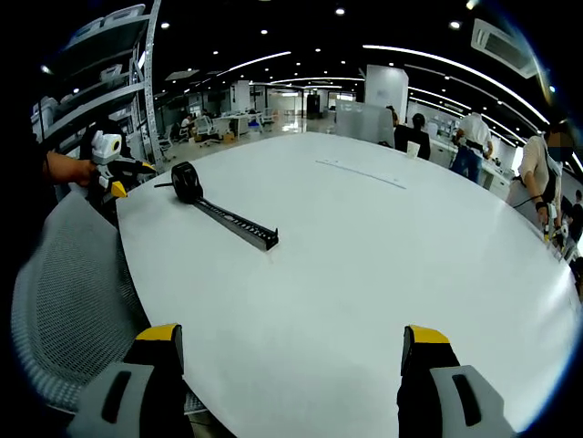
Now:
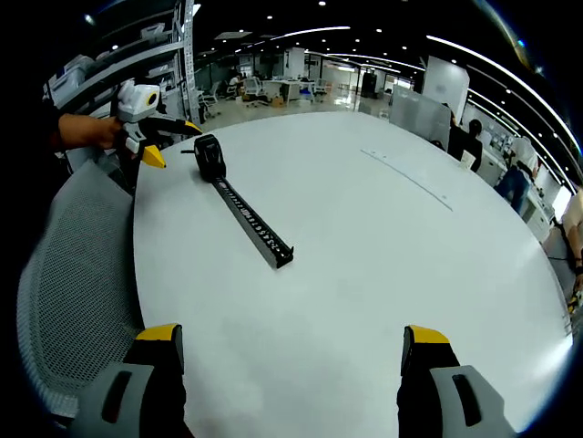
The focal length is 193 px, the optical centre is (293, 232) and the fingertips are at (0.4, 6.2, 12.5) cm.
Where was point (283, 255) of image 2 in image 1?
[269, 238]
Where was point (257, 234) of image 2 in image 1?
[244, 229]
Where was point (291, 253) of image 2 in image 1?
[275, 235]
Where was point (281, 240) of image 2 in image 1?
[265, 228]
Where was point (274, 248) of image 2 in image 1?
[261, 235]
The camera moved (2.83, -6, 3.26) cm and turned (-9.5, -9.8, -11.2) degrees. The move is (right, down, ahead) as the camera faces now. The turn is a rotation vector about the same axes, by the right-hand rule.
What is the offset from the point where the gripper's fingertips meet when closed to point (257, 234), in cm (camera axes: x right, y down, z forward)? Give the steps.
Same point in image 1: (244, 229)
Lens distortion: small
Corrected for the turn = (244, 229) rotated by (9.5, 9.8, 11.2) degrees = (282, 191)
Shift in y = 191 - 234 = -43 px
Pixels from centre = 191 - 232 = -41 px
Depth = (focal length * move down - pixels from centre * move ahead) / shift = (193 * (-6) - (-41) * 3.26) / (-43) = (-1158 - (-133.66)) / (-43) = -1024.34 / (-43) = 23.8 cm
Right of the camera = (x - centre x) * depth / focal length = (257 - 293) * 23.8 / 193 = -4.4 cm
Down from the camera = (y - centre y) * depth / focal length = (234 - 232) * 23.8 / 193 = 0.2 cm
Offset = (right, down, depth) - fingertips = (-4.4, 0.2, 23.8) - (0.4, 6.2, 12.5) = (-4.8, -6.0, 11.3) cm
Between the fingers? no
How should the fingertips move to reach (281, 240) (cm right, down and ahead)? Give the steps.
Same point in image 1: (265, 228)
Lens distortion: small
Corrected for the turn = (265, 228) rotated by (9.5, 9.8, 11.2) degrees = (302, 194)
Shift in y = 194 - 240 = -46 px
Pixels from centre = 194 - 232 = -38 px
Depth = (focal length * move down - pixels from centre * move ahead) / shift = (193 * (-6) - (-38) * 3.26) / (-46) = (-1158 - (-123.88)) / (-46) = -1034.12 / (-46) = 22.5 cm
Right of the camera = (x - centre x) * depth / focal length = (281 - 293) * 22.5 / 193 = -1.4 cm
Down from the camera = (y - centre y) * depth / focal length = (240 - 232) * 22.5 / 193 = 0.9 cm
Offset = (right, down, depth) - fingertips = (-1.4, 0.9, 22.5) - (0.4, 6.2, 12.5) = (-1.8, -5.3, 10.0) cm
Between the fingers? no
